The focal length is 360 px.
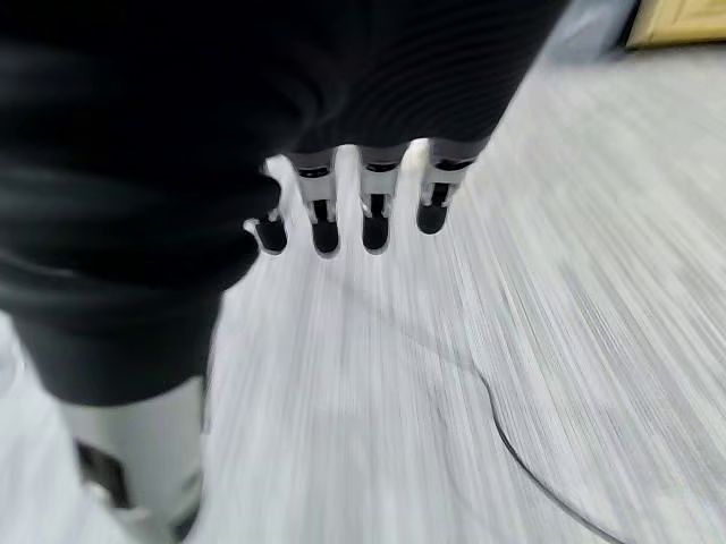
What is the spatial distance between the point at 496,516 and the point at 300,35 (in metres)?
0.666

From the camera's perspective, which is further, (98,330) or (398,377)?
(398,377)

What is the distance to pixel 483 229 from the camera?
0.875m

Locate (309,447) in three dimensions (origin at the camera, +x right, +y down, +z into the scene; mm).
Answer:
(-64, 287, 655)

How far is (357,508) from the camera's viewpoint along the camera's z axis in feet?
1.936

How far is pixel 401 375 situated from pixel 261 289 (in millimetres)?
401

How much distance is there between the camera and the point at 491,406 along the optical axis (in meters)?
0.640

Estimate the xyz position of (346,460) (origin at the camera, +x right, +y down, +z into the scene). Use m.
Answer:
(0.004, 0.301, 0.632)

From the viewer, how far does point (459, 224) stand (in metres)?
0.895

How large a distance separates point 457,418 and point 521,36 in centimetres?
63.8

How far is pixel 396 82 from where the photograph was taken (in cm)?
7.8

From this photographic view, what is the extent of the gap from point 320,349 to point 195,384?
0.645 meters

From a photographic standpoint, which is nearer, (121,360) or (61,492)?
(121,360)

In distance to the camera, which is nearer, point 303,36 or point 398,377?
point 303,36

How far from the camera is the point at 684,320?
67.3 cm

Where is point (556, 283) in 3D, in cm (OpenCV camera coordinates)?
(44.8, -1.4, 75.8)

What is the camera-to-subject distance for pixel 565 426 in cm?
60.0

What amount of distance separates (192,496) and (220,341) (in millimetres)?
644

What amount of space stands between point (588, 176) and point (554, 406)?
2.108 feet

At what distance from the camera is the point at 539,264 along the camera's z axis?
792 mm

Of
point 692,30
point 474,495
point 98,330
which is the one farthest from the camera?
point 692,30

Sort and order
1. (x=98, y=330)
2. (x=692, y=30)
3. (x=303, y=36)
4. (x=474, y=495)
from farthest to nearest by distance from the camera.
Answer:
(x=692, y=30), (x=474, y=495), (x=98, y=330), (x=303, y=36)

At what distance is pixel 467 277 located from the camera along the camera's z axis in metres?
0.803
